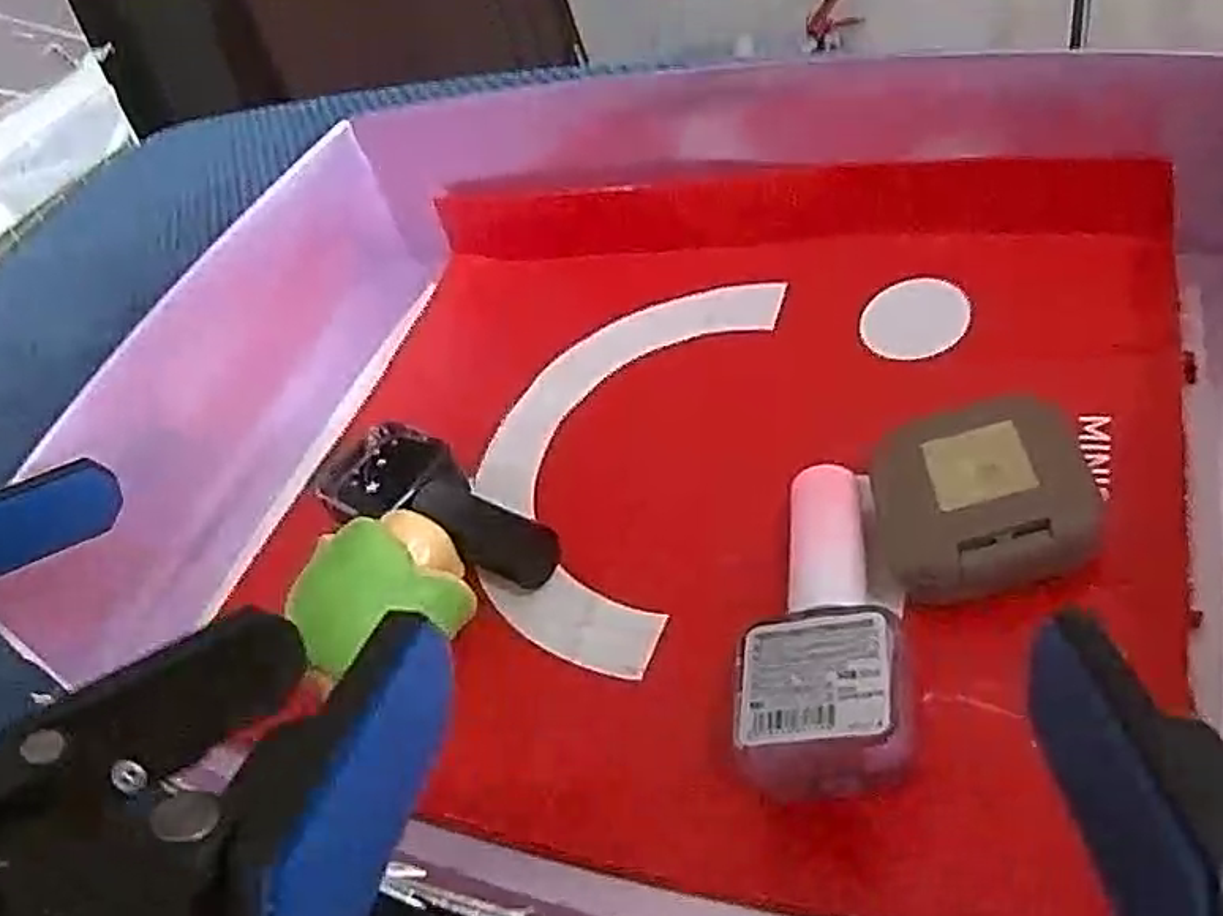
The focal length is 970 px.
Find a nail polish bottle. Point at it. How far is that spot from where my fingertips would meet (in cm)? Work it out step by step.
Where the fingertips would meet: at (743, 640), depth ≈ 12.9 cm
Nail polish bottle: at (825, 690), depth ≈ 18.0 cm
Forward = object depth - fingertip depth = 18.0 - 12.9 = 5.1 cm
Right of the fingertips ≈ 1.6 cm
Down from the fingertips ≈ 2.5 cm
Distance = √(forward² + right² + down²) = √(5.1² + 1.6² + 2.5²) = 5.9 cm
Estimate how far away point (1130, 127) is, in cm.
25.4
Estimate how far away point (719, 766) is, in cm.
19.4
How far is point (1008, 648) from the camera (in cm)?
19.6
